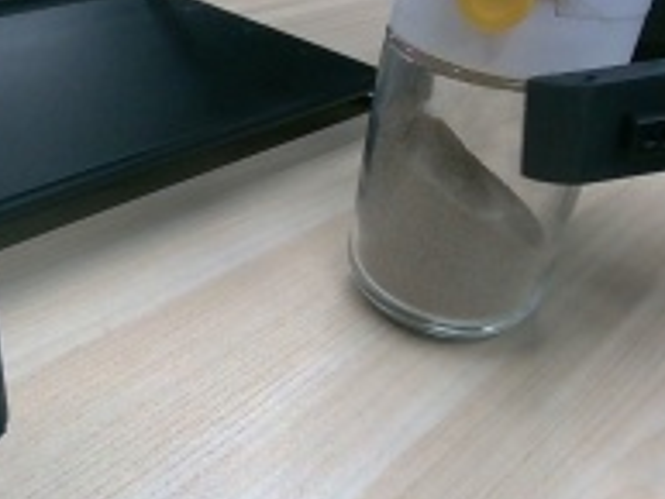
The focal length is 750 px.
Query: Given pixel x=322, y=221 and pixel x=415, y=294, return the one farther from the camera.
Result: Pixel x=322, y=221
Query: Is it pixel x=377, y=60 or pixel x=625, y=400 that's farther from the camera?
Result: Pixel x=377, y=60
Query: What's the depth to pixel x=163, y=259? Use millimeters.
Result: 210 mm
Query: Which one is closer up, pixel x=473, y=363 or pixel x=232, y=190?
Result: Pixel x=473, y=363
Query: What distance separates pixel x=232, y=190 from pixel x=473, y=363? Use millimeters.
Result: 101 mm
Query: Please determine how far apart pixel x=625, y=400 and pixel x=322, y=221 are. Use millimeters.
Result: 102 mm
